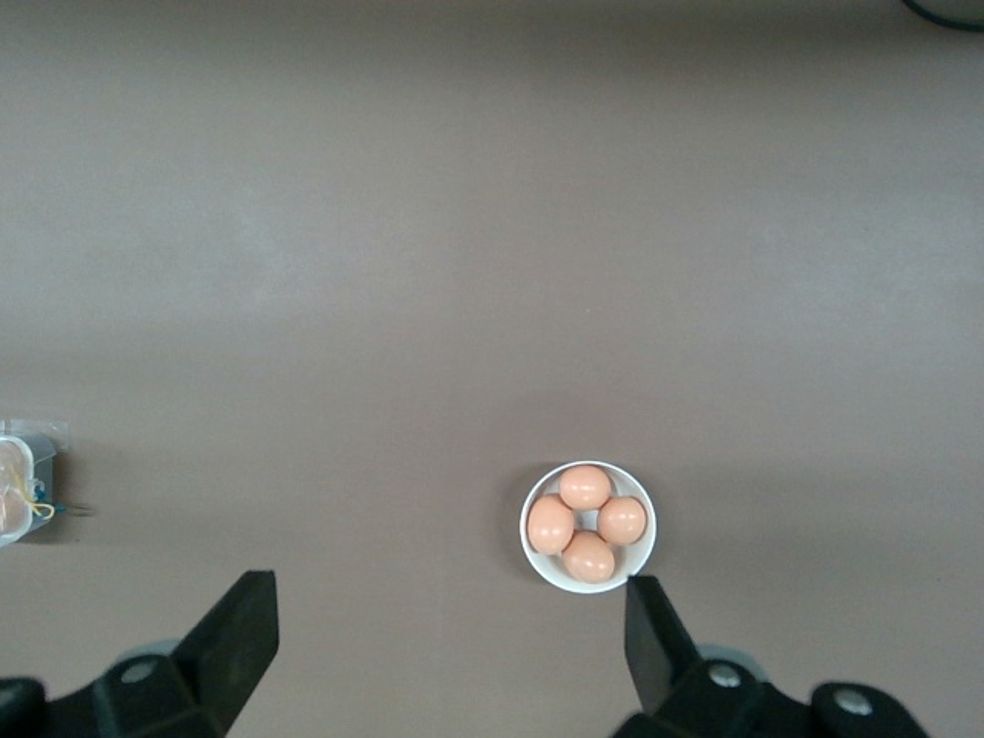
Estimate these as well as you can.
<question>How far forward must the end effector still travel before its fingertips come level with the bowl at x=528, y=545, in inches? Number only.</question>
<answer>13.8</answer>
<question>What's the left-right separation from the fingertips to the bowl at x=528, y=545, in inches?</question>
<answer>right by 1.7</answer>
